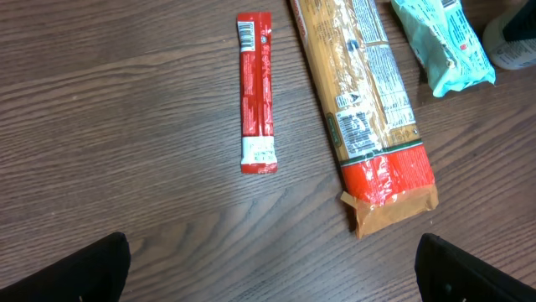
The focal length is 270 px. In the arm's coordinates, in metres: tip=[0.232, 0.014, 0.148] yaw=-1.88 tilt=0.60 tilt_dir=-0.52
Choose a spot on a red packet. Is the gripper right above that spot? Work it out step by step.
Red packet: at (260, 160)
Going straight down, the gripper lands at: (242, 209)
Error right in the picture ≈ 0.014 m
Error up in the picture ≈ 0.044 m
Picture right, in the arm's axes = (cos(yaw), sin(yaw)) = (cos(-1.88), sin(-1.88)) = (-0.304, -0.953)
Picture up, in the arm's axes = (-sin(yaw), cos(yaw)) = (0.953, -0.304)
Move = error right × picture right + error up × picture up = 0.014 × (-0.304, -0.953) + 0.044 × (0.953, -0.304) = (0.038, -0.027) m
Goal = tip + move = (0.232, 0.014) + (0.038, -0.027) = (0.270, -0.013) m
Length of the move = √(0.038² + (-0.027)²) = 0.047 m
Lined up (within 0.02 m)? 0.047 ≥ 0.02, so no
